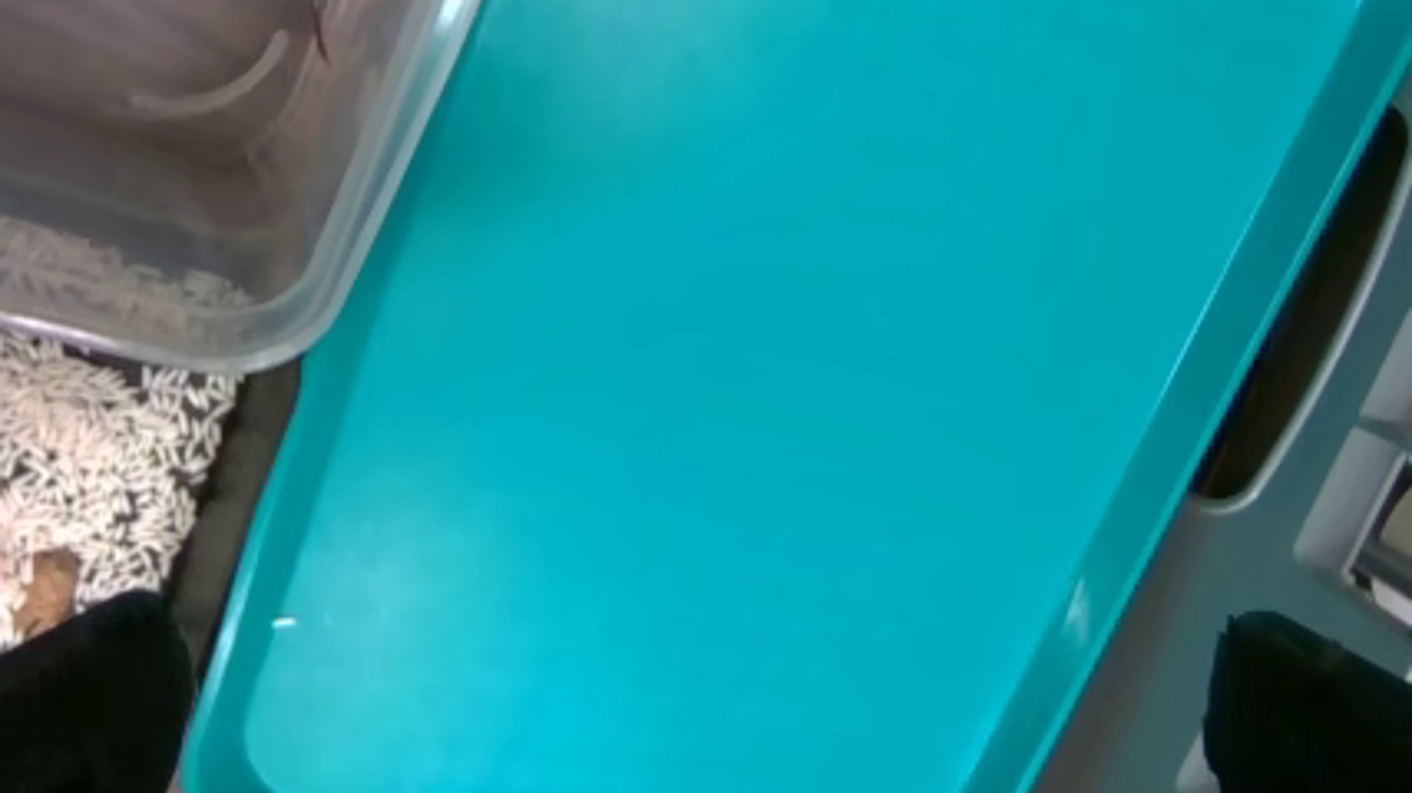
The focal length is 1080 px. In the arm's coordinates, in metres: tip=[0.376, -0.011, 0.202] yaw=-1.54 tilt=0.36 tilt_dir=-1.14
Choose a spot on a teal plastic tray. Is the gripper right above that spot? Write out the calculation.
Teal plastic tray: at (957, 4)
Where the gripper would land: (442, 164)
Offset right in the image ≈ 0.149 m
Offset up in the image ≈ 0.038 m
Image right, in the arm's axes = (cos(yaw), sin(yaw)) = (cos(-1.54), sin(-1.54)) = (0.031, -1.000)
Image up, in the arm's axes = (-sin(yaw), cos(yaw)) = (1.000, 0.031)
Move = offset right × image right + offset up × image up = 0.149 × (0.031, -1.000) + 0.038 × (1.000, 0.031) = (0.043, -0.148) m
Target = tip + move = (0.376, -0.011) + (0.043, -0.148) = (0.419, -0.159) m
Distance to move = √(0.043² + (-0.148)²) = 0.154 m
Lined up (within 0.02 m)? 0.154 ≥ 0.02, so no
